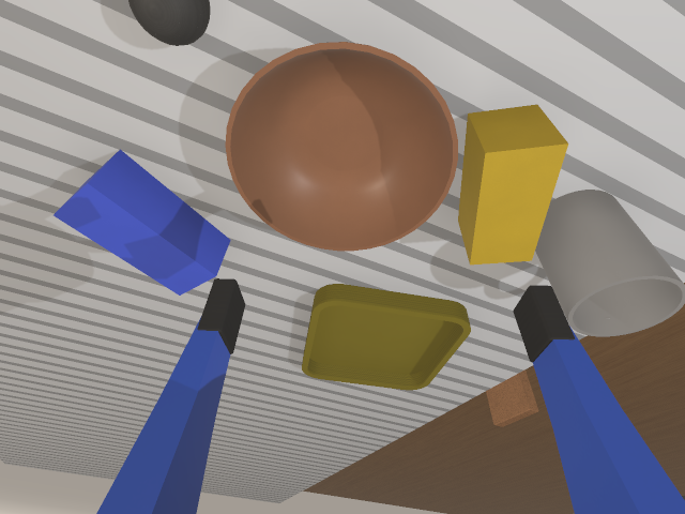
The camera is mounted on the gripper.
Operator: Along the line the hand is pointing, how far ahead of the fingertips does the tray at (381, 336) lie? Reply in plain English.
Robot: For the fingertips to be even with the tray at (381, 336), the arm must advance 14.8 centimetres.
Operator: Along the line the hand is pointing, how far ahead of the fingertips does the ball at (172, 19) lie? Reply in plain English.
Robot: For the fingertips to be even with the ball at (172, 19), the arm must advance 13.1 centimetres.
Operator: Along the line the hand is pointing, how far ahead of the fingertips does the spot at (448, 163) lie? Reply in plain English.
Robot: For the fingertips to be even with the spot at (448, 163), the arm must advance 11.8 centimetres.
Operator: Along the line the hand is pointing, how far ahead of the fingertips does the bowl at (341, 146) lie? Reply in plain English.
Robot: For the fingertips to be even with the bowl at (341, 146), the arm must advance 16.0 centimetres.
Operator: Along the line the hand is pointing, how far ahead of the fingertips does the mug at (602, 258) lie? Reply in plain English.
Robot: For the fingertips to be even with the mug at (602, 258), the arm must advance 8.8 centimetres.
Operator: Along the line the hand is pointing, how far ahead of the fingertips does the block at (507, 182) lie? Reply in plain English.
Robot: For the fingertips to be even with the block at (507, 182), the arm must advance 10.9 centimetres.
